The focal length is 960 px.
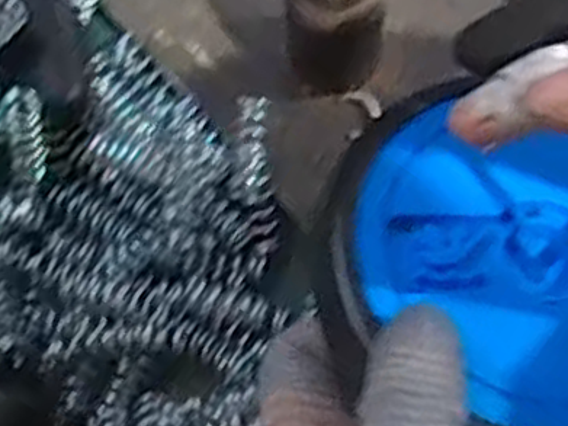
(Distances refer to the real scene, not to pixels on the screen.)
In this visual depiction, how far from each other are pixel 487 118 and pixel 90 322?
0.215 m

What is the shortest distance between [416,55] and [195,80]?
0.316ft

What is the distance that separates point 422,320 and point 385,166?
0.062 m

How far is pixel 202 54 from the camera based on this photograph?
428 mm

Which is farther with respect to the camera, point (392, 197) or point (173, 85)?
point (173, 85)

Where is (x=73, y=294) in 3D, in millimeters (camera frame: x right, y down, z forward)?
(-83, 32, 387)

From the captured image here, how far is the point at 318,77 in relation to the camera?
1.370ft

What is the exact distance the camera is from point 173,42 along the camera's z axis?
0.430 meters

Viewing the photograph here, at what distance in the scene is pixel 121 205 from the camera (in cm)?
41.4

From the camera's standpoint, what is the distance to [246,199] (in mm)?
404

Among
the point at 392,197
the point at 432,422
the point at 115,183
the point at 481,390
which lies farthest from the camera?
the point at 115,183

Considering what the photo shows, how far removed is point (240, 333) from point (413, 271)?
137mm

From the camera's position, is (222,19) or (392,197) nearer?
(392,197)

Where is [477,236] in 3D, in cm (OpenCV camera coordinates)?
(5.7, 0.7, 28.3)

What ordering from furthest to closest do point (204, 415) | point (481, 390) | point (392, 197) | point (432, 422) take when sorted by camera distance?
point (204, 415) > point (392, 197) > point (481, 390) > point (432, 422)

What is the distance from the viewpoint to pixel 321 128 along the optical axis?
1.361 ft

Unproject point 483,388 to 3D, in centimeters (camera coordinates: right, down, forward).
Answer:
(5.4, 4.7, 25.4)

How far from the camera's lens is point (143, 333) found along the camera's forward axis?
1.228 feet

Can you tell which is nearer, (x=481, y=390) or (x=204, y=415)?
(x=481, y=390)

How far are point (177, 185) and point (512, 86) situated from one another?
20.3 centimetres

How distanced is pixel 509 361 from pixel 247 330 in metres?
0.157

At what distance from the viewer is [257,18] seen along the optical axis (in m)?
0.427

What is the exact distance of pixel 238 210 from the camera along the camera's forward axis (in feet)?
1.321
